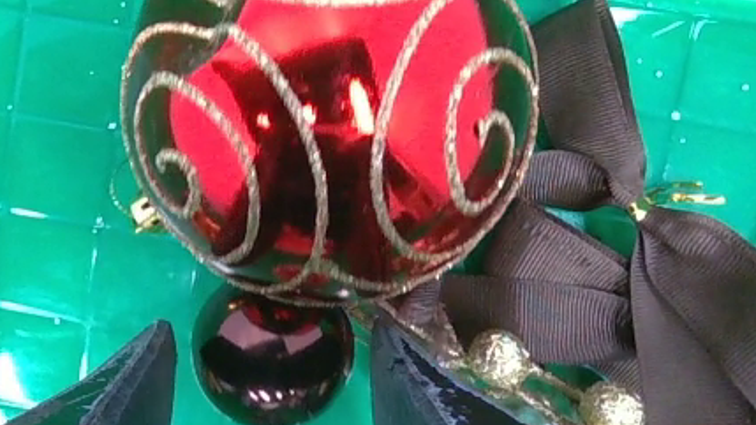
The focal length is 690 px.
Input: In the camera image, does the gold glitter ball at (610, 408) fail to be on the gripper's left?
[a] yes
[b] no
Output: a
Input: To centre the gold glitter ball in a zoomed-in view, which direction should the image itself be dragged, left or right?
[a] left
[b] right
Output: a
